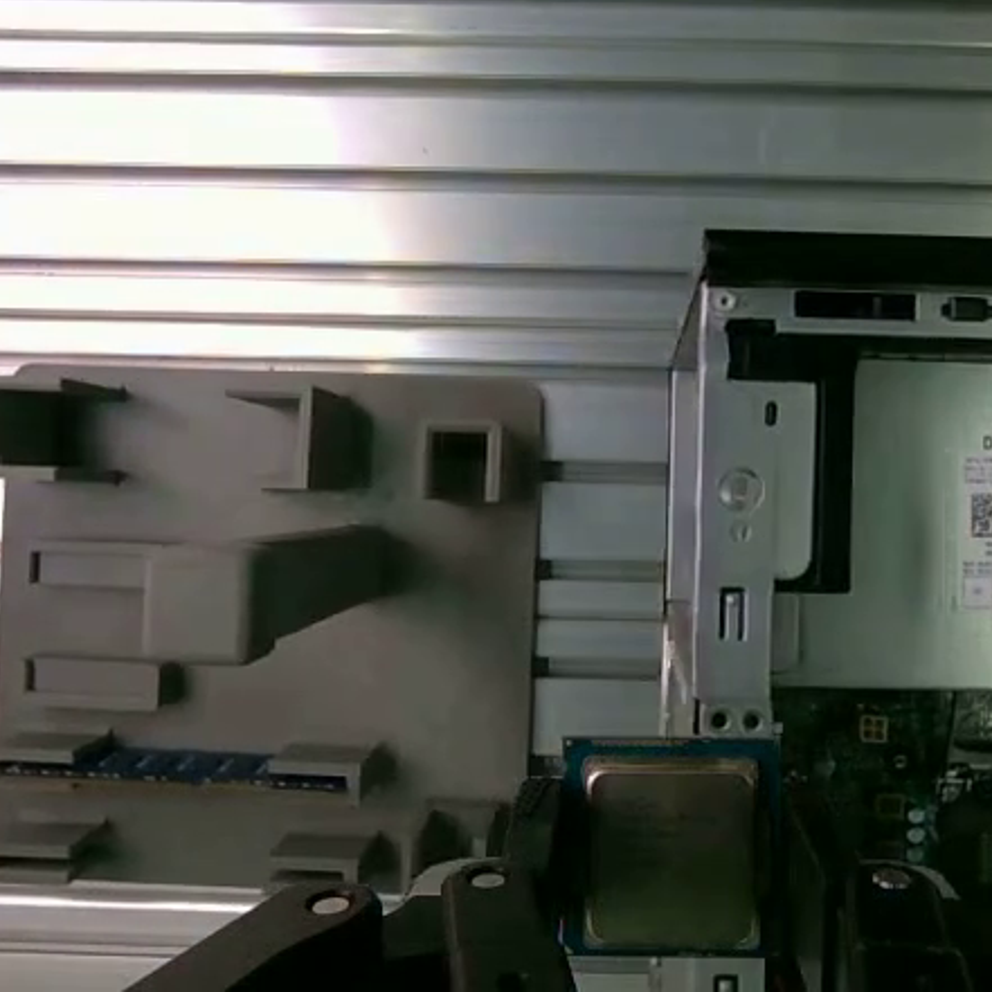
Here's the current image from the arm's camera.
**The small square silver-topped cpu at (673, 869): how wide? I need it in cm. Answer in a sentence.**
A gripper closing on the small square silver-topped cpu at (673, 869) needs an opening of about 2.8 cm.

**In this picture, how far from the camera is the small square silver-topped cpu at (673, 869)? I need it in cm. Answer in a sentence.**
The distance from the camera to the small square silver-topped cpu at (673, 869) is 14.6 cm.

